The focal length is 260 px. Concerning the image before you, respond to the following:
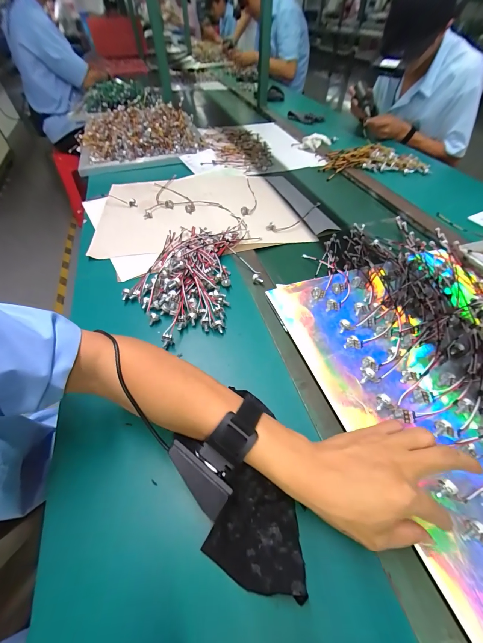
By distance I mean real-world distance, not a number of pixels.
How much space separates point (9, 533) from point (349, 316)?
0.475 metres

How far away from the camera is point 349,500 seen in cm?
20.9

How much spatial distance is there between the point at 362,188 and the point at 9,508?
3.071ft

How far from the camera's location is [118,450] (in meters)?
0.322

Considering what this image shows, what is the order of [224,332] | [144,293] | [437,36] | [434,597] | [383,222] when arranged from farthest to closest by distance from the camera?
[437,36] > [383,222] > [144,293] > [224,332] > [434,597]

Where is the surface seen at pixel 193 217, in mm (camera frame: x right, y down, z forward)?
(-121, -264, 657)

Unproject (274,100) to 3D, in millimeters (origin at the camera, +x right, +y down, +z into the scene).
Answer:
(166, -1105, 1295)

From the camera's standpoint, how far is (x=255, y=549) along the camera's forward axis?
0.814 ft

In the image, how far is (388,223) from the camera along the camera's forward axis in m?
0.633

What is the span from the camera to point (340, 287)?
1.440 ft

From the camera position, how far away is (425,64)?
82.4cm

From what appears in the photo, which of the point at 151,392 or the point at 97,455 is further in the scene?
the point at 97,455

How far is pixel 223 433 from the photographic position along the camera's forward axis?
0.233 metres

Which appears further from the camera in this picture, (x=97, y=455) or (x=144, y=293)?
(x=144, y=293)

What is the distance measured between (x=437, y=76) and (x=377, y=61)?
0.905 ft

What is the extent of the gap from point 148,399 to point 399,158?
957 millimetres

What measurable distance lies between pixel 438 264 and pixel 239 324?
0.387 meters

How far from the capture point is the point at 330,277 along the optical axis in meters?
0.471

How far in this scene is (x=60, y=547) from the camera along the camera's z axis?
0.918 ft

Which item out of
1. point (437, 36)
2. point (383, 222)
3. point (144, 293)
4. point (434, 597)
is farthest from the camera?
point (437, 36)

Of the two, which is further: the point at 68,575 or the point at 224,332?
the point at 224,332

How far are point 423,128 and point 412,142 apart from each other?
0.049 m

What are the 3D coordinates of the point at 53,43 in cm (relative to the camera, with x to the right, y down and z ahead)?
(-87.6, -129.5, 119.8)
